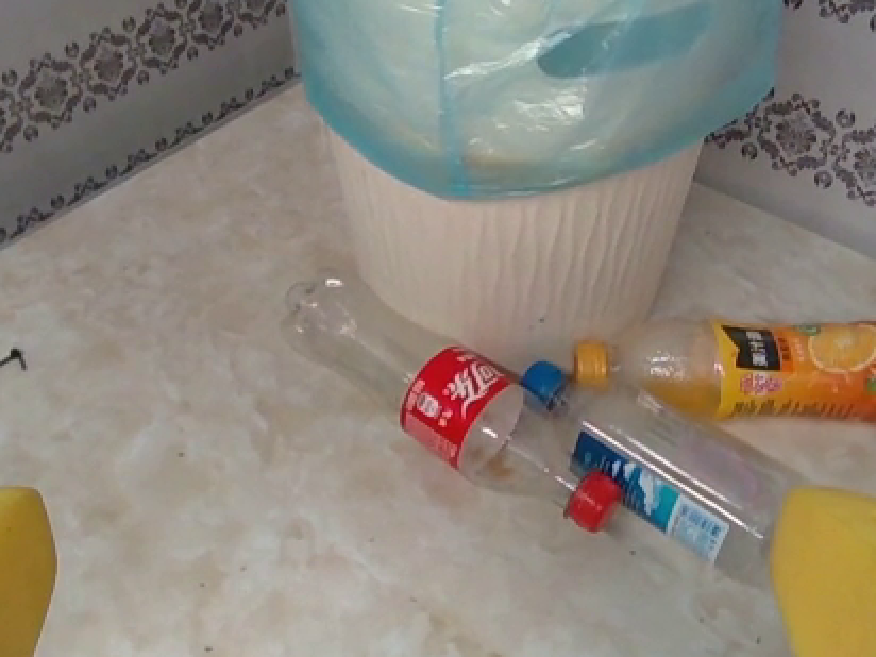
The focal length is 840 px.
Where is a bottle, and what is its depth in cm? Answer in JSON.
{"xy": [713, 368], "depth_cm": 49.4}
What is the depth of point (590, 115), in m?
0.388
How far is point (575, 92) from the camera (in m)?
0.378
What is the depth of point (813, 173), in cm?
64.8
